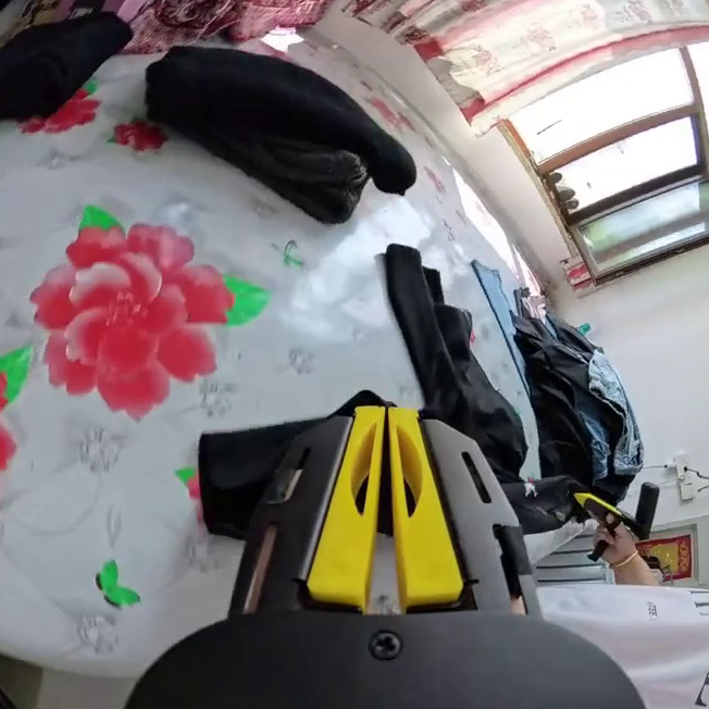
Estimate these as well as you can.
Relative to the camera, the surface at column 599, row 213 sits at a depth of 2.07 m.
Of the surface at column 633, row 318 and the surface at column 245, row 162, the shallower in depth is the surface at column 245, row 162.
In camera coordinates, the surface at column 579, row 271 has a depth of 2.27 m.
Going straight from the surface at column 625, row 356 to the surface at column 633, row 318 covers 0.35 m.
